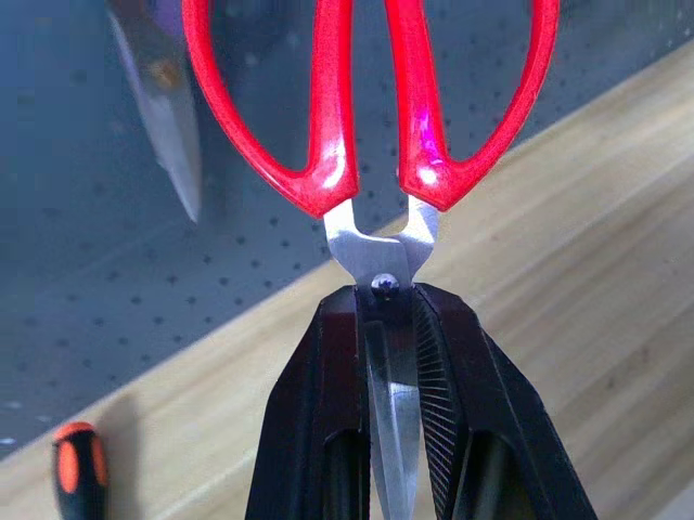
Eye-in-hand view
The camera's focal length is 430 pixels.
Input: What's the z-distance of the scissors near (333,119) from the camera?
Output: 9.1 centimeters.
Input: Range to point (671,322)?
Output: 24.1 centimeters.
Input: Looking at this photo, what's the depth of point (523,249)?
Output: 29.8 centimeters.
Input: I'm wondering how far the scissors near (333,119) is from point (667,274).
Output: 26.7 centimeters.
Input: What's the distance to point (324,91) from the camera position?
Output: 9.1 centimeters.
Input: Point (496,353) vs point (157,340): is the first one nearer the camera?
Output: Yes.
